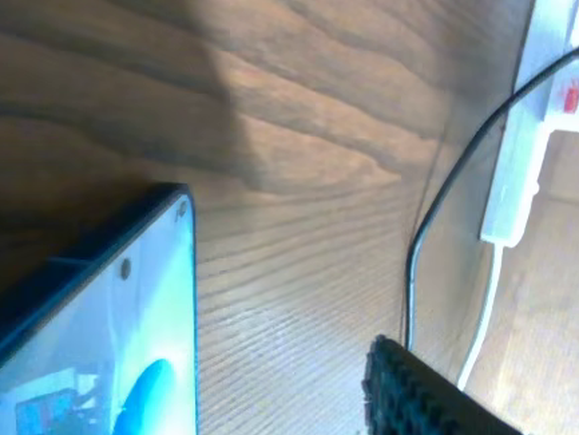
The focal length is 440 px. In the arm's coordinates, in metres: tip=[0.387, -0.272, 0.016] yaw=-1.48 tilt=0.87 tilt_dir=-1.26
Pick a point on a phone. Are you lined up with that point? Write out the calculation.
Phone: pixel (64, 372)
Spot straight below the gripper: (198, 343)
Gap right in the picture ≈ -0.036 m
Gap up in the picture ≈ 0.018 m (measured parallel to the ground, though from here the point appears below the landing spot)
Picture right, in the arm's axes = (cos(yaw), sin(yaw)) = (cos(-1.48), sin(-1.48)) = (0.091, -0.996)
Picture up, in the arm's axes = (-sin(yaw), cos(yaw)) = (0.996, 0.091)
Move = gap right * picture right + gap up * picture up = -0.036 * (0.091, -0.996) + 0.018 * (0.996, 0.091) = (0.015, 0.037) m
New position = tip + move = (0.387, -0.272) + (0.015, 0.037) = (0.402, -0.235) m
Length of the move = sqrt(0.015^2 + 0.037^2) = 0.040 m
Lined up (within 0.02 m)? 0.040 >= 0.02, so no
